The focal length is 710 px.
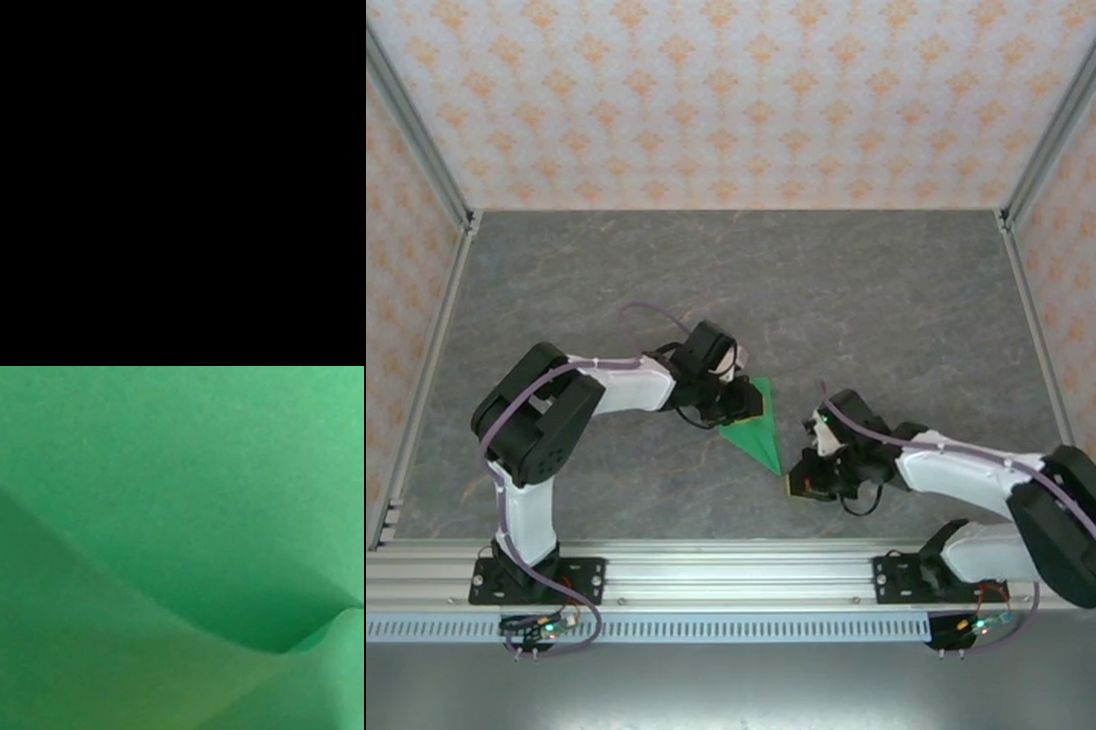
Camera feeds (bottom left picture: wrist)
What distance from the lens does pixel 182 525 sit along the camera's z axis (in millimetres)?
74

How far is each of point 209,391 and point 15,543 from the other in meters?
0.023

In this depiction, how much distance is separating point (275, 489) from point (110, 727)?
3.0 cm

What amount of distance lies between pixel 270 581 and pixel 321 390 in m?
0.022

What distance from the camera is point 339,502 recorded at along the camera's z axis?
8.3 centimetres

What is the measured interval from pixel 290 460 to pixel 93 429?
0.92 inches

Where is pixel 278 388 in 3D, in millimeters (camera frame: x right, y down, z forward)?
(10, -17, 74)

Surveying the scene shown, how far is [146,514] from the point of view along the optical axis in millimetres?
71

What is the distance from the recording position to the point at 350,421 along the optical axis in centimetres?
8.0

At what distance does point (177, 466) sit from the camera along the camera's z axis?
71 millimetres

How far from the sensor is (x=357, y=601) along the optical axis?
90 mm

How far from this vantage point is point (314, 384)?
0.076 m

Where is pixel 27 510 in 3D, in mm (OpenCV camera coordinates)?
(-13, -3, 65)

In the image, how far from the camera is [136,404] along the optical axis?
66 millimetres

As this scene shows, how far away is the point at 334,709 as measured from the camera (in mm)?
94

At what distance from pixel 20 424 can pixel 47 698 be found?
0.088ft

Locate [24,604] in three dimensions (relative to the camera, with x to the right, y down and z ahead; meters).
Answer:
(-0.014, 0.005, 0.068)

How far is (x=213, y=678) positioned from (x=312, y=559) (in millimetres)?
18
